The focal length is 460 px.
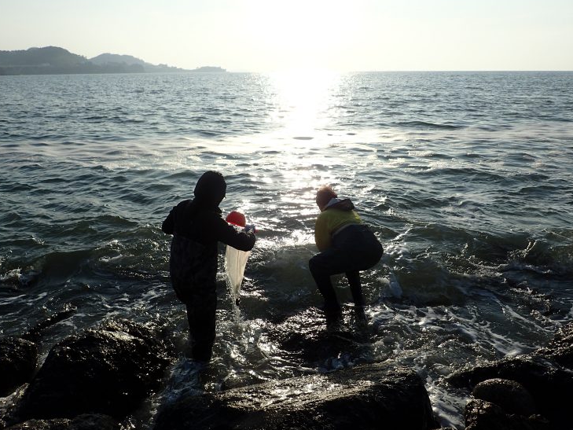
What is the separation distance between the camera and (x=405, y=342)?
663 cm

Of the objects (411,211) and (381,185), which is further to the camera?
(381,185)

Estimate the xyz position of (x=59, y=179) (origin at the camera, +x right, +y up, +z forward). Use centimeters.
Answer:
(-795, 124, 1625)

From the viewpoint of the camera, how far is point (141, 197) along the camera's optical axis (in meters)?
14.4

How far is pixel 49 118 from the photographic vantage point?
111ft

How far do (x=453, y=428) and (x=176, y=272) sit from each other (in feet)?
11.2

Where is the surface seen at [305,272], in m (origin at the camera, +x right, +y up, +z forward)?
(0.38, -1.15, 9.27)

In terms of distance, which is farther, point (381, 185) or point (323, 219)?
point (381, 185)

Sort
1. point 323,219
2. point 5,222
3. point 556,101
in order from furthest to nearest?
point 556,101 > point 5,222 > point 323,219

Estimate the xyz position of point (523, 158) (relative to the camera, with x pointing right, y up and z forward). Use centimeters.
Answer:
(980, 234, 1909)

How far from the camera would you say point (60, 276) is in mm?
9180

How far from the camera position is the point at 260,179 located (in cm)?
1680

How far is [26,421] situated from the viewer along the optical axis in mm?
4231

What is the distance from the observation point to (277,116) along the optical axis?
38492 mm

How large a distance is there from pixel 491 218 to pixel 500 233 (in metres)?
1.14

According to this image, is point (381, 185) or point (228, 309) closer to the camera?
point (228, 309)

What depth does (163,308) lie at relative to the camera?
783cm

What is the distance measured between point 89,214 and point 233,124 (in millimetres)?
20927

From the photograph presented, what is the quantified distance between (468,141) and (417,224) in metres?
13.9

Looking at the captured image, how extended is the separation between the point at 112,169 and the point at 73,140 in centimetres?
825

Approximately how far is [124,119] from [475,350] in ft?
104

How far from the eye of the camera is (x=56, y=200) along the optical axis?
547 inches

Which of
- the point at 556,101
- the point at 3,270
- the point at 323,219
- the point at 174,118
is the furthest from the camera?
the point at 556,101
